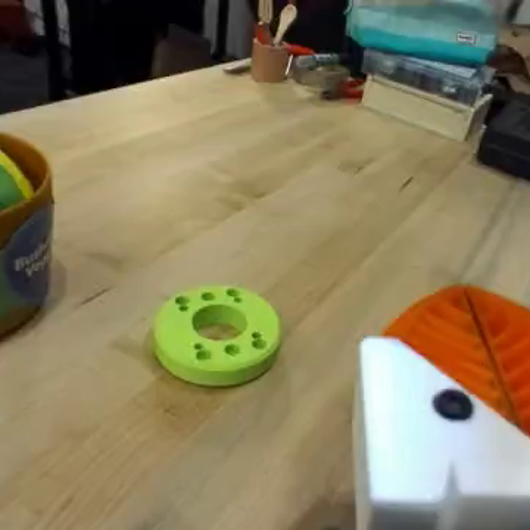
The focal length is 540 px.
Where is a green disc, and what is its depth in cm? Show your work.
Pixel: (217, 324)
Opposite edges: (153, 335), (278, 335)
Span in pixels = 278 - 153 = 125 px
Real span ≈ 8.0 cm
Depth = focal length × real span / span in pixels = 540 × 8.0 / 125 = 34.6 cm
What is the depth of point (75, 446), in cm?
29.1
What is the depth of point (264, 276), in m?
0.440
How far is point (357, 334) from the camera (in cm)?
40.4
